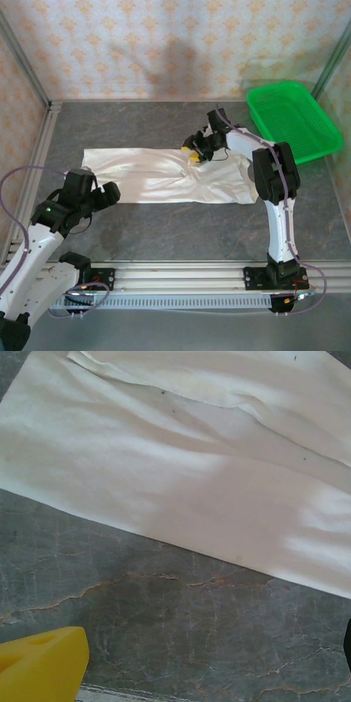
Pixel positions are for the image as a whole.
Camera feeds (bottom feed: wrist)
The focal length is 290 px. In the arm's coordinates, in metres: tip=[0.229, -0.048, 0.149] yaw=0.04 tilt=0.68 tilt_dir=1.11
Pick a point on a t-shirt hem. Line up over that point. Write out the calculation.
T-shirt hem: at (218, 553)
Going straight down, the gripper lands at: (151, 594)
Error right in the image ≈ 0.054 m
Error up in the image ≈ 0.032 m
Image right, in the arm's axes = (cos(yaw), sin(yaw)) = (cos(0.04), sin(0.04)) = (0.999, 0.040)
Image up, in the arm's axes = (-sin(yaw), cos(yaw)) = (-0.040, 0.999)
Move = error right × image right + error up × image up = 0.054 × (0.999, 0.040) + 0.032 × (-0.040, 0.999) = (0.053, 0.034) m
New position = tip + move = (0.229, -0.048) + (0.053, 0.034) = (0.282, -0.014) m
Length of the move = √(0.053² + 0.034²) = 0.063 m
Lined up before the move (within 0.02 m)? 0.063 ≥ 0.02, so no
